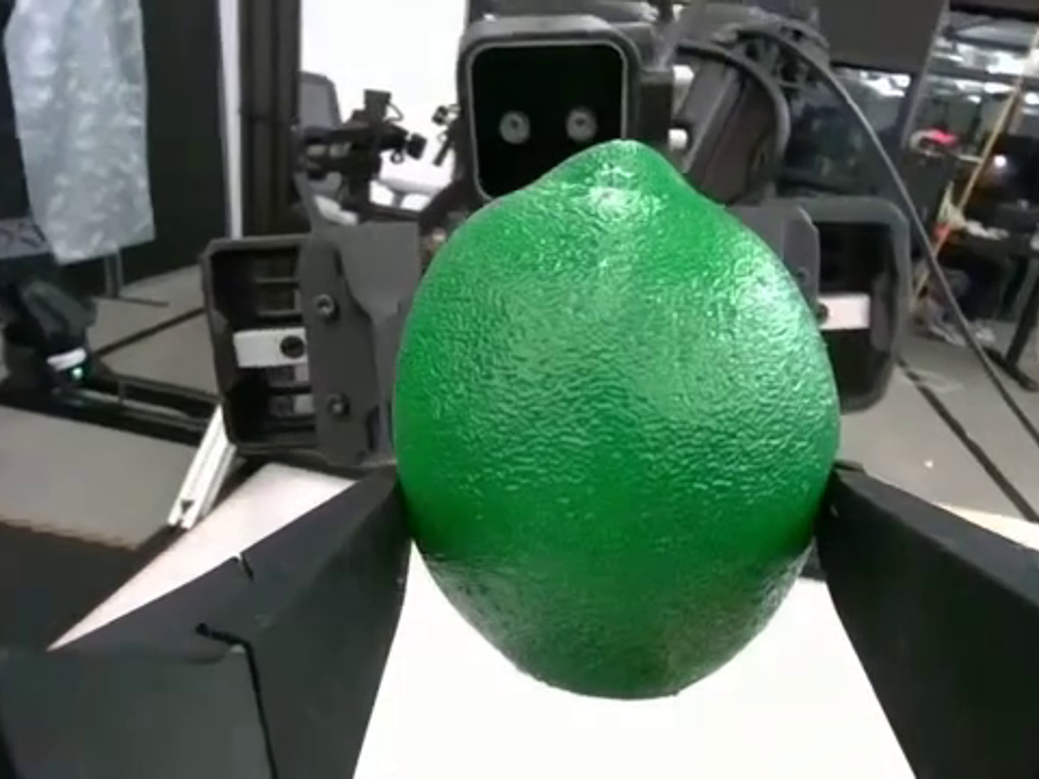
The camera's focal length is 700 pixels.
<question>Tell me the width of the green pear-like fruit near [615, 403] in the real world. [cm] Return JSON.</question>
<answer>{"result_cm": 7.1}</answer>
